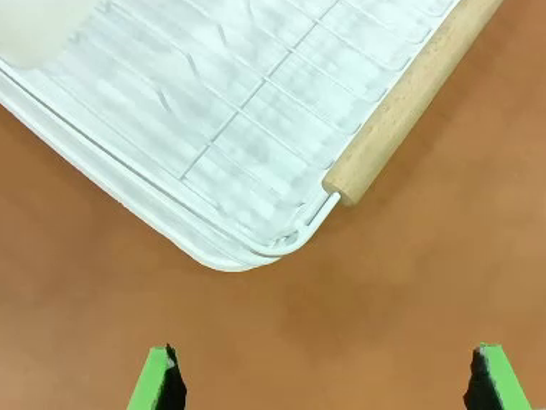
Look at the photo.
[request] how about the spot at pixel <368, 23>, is it farther than 50 cm from the camera
(Y/N)
[reply] N
[request] Is the spot at pixel <405, 125> nearer the camera than the spot at pixel <45, 72> is? (Y/N)
[reply] Y
[request] Is the camera more than 20 cm away from the spot at pixel <459, 88>? (Y/N)
[reply] Y
[request] From where this photo was taken, how far away is the spot at pixel <82, 94>, in centimeters?
[reply] 30.5 cm
[request] How much distance separates the camera from the spot at pixel <457, 219>, in centimeters?
[reply] 31.4 cm
[request] Could you estimate how far the spot at pixel <286, 176> is from the camera, in centimeters?
[reply] 30.4 cm
[request] what is distance between the spot at pixel <82, 94> and the spot at pixel <45, 72>
(Unit: centimeters)
[reply] 3.2 cm
